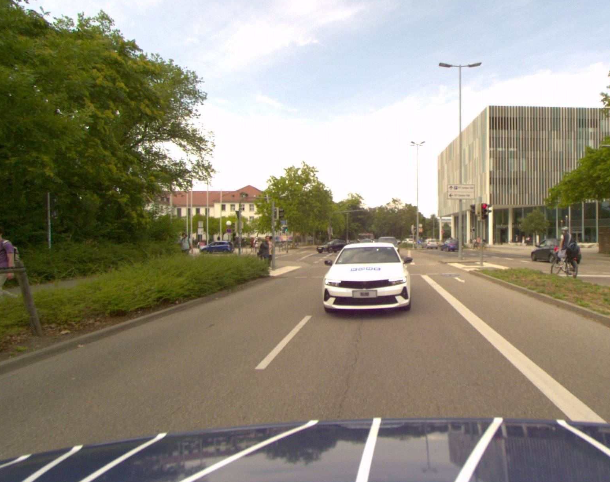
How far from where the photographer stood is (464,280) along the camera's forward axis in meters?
12.2

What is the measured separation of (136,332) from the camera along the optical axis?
7382mm

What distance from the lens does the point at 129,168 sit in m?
21.3

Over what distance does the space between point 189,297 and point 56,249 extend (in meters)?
8.31

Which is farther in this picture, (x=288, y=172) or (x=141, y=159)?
(x=288, y=172)

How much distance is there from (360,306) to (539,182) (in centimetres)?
7452

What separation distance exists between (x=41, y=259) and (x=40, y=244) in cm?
144

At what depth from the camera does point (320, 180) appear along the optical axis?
168 ft

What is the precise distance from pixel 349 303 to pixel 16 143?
518cm

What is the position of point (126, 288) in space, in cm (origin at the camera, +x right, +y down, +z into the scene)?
(-365, 101, 863)

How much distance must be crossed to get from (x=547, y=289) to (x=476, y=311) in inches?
139

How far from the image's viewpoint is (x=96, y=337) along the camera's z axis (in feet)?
22.9

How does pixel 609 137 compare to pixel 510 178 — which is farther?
pixel 510 178

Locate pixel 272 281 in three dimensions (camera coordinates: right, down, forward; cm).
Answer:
(-111, 165, 1523)

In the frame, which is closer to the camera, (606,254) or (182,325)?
(182,325)

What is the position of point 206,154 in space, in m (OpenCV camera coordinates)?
(-7.21, -6.69, 30.03)

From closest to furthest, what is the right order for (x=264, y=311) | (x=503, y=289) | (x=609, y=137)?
(x=264, y=311)
(x=503, y=289)
(x=609, y=137)

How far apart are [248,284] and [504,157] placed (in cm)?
6857

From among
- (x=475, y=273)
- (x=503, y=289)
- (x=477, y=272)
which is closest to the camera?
(x=503, y=289)

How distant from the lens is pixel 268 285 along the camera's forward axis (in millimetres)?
13956

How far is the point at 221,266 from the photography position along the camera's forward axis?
12035mm

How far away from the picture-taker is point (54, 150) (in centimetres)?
581

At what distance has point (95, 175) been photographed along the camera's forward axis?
15.0 meters
